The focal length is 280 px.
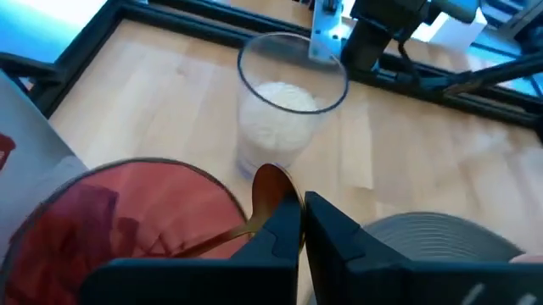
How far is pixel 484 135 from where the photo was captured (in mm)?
450

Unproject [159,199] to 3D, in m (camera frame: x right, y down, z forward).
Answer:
(-0.060, 0.023, 0.143)

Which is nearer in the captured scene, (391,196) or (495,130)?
(391,196)

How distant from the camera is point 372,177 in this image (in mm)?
353

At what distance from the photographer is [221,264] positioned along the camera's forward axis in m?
0.035

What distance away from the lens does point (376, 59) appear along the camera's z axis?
415 mm

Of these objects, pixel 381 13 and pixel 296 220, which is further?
pixel 381 13

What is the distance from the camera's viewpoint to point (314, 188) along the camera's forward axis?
1.066 feet

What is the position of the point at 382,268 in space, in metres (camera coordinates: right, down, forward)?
(0.017, 0.018, 0.043)

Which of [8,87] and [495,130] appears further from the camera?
[495,130]

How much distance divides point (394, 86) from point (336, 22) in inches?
6.12

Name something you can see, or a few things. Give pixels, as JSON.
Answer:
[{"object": "tumbler", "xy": [119, 221]}, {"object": "milk glass", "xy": [291, 110]}, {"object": "gold spoon", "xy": [271, 183]}]

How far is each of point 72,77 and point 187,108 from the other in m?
0.137

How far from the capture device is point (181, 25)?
0.407 m

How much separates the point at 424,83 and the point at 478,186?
176 mm

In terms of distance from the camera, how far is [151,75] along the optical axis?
14.13 inches

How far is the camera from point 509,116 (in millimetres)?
476

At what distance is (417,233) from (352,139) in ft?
0.464
